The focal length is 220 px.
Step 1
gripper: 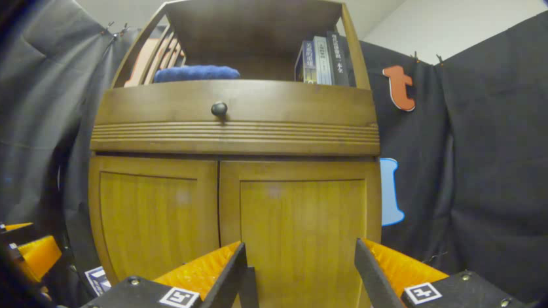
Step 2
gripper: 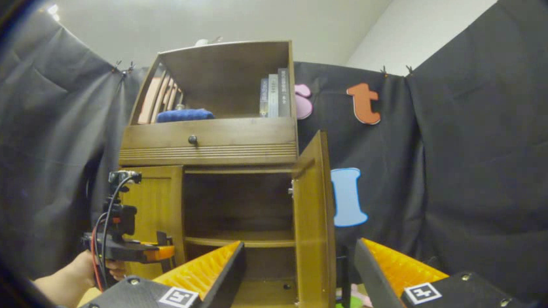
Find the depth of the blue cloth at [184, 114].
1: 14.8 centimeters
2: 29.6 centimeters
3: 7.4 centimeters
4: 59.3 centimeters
4
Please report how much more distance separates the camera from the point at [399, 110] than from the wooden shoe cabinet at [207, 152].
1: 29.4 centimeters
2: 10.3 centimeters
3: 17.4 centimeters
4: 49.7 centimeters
4
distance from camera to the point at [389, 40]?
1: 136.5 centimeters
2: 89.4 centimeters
1
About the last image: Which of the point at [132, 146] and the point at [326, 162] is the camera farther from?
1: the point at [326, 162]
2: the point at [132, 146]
2
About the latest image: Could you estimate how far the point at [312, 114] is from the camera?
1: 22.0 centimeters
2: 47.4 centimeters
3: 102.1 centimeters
3
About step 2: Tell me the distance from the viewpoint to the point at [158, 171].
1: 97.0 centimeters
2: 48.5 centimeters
2
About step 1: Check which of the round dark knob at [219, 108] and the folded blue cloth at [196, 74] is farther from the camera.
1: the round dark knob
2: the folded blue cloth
2
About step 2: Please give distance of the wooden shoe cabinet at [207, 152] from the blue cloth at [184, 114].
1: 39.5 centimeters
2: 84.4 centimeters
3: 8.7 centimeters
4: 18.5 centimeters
4
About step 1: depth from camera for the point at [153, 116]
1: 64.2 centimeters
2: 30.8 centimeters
2
